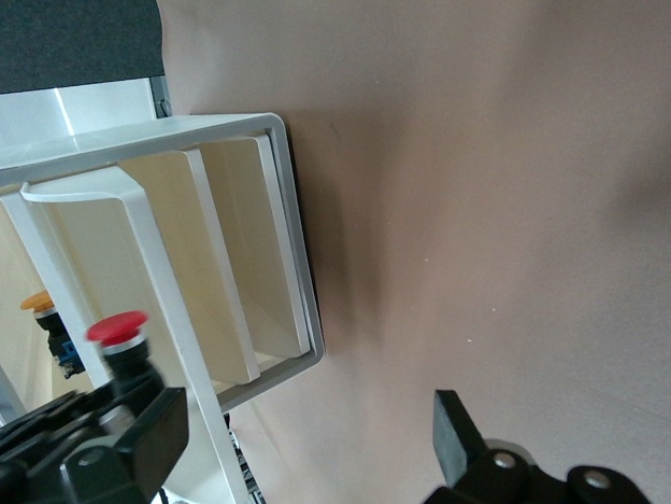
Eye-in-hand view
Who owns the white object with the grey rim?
Can't tell from the photo

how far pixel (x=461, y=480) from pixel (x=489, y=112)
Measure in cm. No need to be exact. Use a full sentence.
From pixel (x=461, y=480) to pixel (x=489, y=112) it is 17 cm.

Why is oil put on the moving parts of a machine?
It reduces friction so the parts move smoothly and wear out more slowly.

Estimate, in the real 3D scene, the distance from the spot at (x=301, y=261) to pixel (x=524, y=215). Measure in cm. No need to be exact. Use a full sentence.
The segment joining the spot at (x=301, y=261) and pixel (x=524, y=215) has a length of 27 cm.

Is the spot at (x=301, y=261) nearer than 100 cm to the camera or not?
yes

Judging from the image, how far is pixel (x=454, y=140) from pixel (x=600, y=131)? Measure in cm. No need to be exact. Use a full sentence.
The actual distance between pixel (x=454, y=140) and pixel (x=600, y=131) is close to 8 cm.

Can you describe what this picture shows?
A white compartmented unit with a grey rim stands open against a brownish surface, with black gripper parts along the bottom edge.

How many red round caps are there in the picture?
Just one

